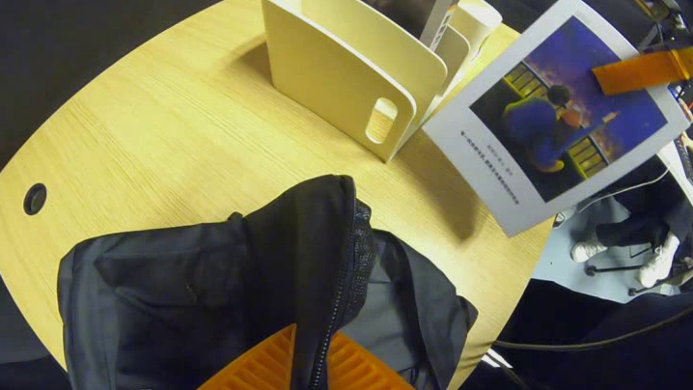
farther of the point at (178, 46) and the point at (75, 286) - the point at (178, 46)
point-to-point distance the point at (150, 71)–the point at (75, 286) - 40.0 centimetres
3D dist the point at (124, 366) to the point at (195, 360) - 7.7 centimetres
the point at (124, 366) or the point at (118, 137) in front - the point at (124, 366)
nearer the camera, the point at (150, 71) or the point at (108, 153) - the point at (108, 153)
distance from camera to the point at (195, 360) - 22.6 centimetres
